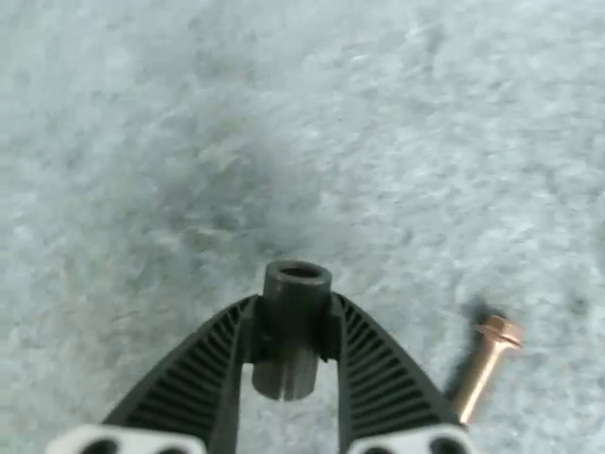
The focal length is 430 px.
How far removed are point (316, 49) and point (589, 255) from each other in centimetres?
16.0

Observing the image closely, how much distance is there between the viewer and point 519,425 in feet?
0.577

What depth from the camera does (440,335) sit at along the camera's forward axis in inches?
7.33

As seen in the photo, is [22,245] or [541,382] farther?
[22,245]

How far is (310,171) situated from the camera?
0.208 metres

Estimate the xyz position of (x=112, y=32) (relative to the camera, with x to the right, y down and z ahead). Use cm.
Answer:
(-11.2, -10.8, 23.8)

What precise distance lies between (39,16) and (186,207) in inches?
6.03

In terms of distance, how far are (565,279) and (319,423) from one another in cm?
12.3

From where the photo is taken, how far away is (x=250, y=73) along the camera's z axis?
0.221m

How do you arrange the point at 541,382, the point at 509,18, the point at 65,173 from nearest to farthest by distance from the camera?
the point at 541,382
the point at 509,18
the point at 65,173

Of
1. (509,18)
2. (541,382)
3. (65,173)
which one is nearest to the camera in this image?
(541,382)

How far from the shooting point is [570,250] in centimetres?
18.5

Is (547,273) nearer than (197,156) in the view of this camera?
Yes

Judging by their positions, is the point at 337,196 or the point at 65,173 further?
the point at 65,173

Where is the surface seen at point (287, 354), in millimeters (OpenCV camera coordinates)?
(-7, 35, 118)

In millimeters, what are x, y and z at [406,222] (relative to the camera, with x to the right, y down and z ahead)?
(43, -2, 197)

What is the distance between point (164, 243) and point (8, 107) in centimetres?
12.7

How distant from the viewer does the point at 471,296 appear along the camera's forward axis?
187 millimetres

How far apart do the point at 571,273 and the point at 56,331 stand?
9.57 inches

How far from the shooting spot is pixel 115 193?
221 millimetres

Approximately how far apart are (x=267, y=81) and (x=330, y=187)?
65mm

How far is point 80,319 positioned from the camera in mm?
213

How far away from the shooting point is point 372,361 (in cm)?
9.6
